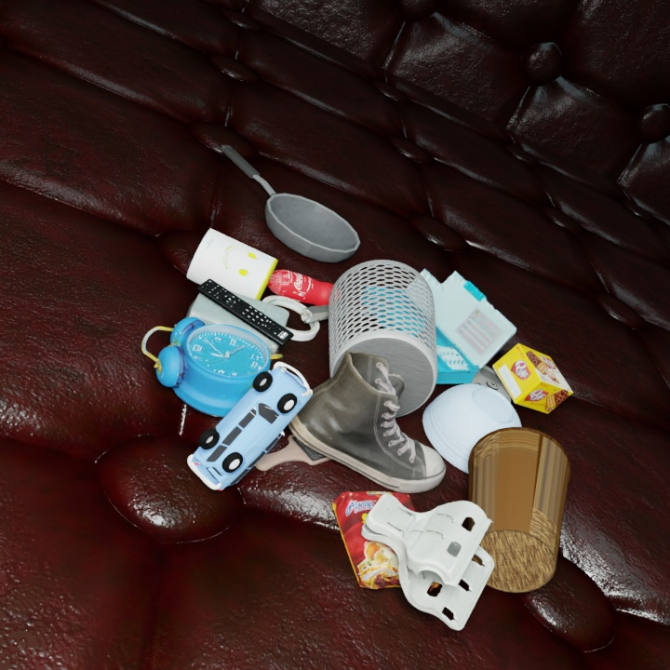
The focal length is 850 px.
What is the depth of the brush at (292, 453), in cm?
102.1
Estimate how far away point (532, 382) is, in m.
1.369
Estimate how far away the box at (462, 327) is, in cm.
139.1
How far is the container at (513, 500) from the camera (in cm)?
104.1
